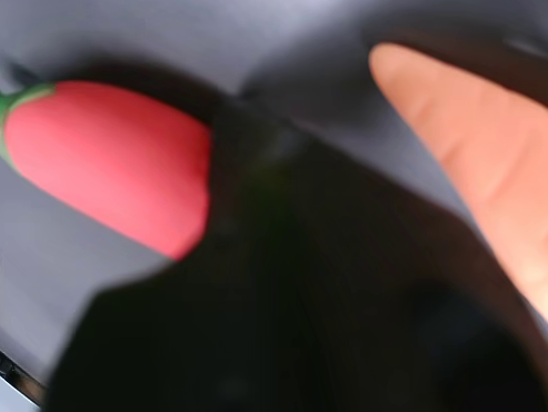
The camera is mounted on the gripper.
> how much further is the spot at pixel column 72, row 291 than the spot at pixel column 536, row 47 from the cam
A rough figure will do.
15 cm.
> What is the depth value of the chilli @ column 100, row 159? A rough figure will do.
12 cm.
> What depth would a depth sensor at the camera report for the spot at pixel column 109, row 110? A rough figure will do.
12 cm.
> Depth reading at the spot at pixel column 112, row 27? A rough figure will do.
13 cm.
> Estimate the camera's range to the spot at pixel column 311, row 96. A rough figure will do.
12 cm.
> Tell me the distance between the spot at pixel column 72, row 291 and the chilli @ column 100, row 159. A rough figure will do.
15 cm.
> What's the z-distance of the spot at pixel column 209, row 58 from the camera? A rough figure will do.
12 cm.
> I want to know how far the spot at pixel column 16, row 7 is from the camera. A rough figure will do.
13 cm.
